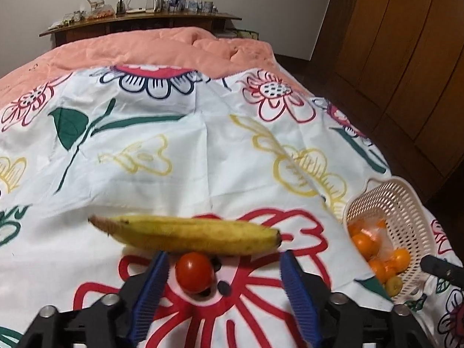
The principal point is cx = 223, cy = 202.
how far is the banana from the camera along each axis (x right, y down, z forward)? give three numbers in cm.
(-2.5, 2.6, 16.1)
